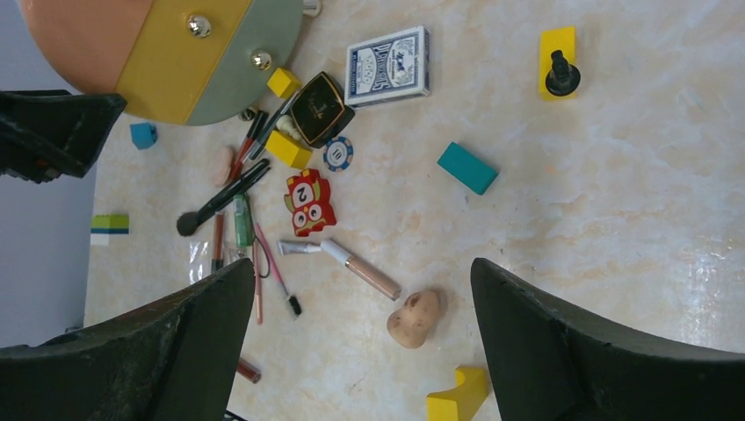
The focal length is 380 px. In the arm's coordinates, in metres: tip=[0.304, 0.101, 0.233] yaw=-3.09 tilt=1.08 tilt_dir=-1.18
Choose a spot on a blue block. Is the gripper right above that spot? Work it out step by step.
Blue block: at (459, 162)
Where the gripper would land: (494, 261)
Gap right in the picture ≈ -0.024 m
Gap up in the picture ≈ 0.088 m
Picture right, in the arm's axes = (cos(yaw), sin(yaw)) = (cos(-3.09), sin(-3.09)) = (-0.999, -0.052)
Picture up, in the arm's axes = (-sin(yaw), cos(yaw)) = (0.052, -0.999)
Move = gap right × picture right + gap up × picture up = -0.024 × (-0.999, -0.052) + 0.088 × (0.052, -0.999) = (0.029, -0.087) m
Target = tip + move = (0.304, 0.101) + (0.029, -0.087) = (0.333, 0.014) m
Length of the move = √(0.029² + (-0.087)²) = 0.092 m
Lined up (within 0.02 m)? 0.092 ≥ 0.02, so no
